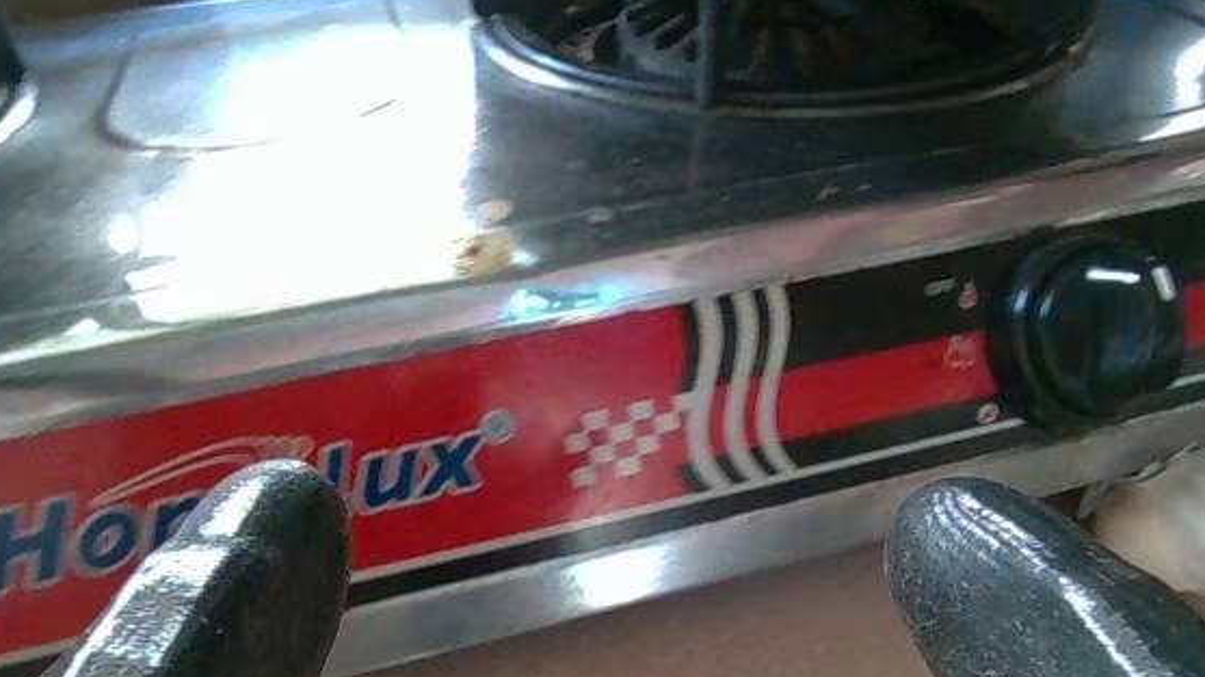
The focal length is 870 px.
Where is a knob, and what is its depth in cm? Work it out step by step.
Location: (1095, 327)
Edges: (1064, 238), (1108, 415)
Apparent size = √((1108 - 1064)² + (415 - 238)²) = 182 px
Physical size ≈ 4.7 cm
Distance from the camera = focal length × physical size / apparent size = 870 × 4.7 / 182 = 22.5 cm
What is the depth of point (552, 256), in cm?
20.1
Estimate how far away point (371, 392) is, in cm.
19.1
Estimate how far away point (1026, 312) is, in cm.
21.8
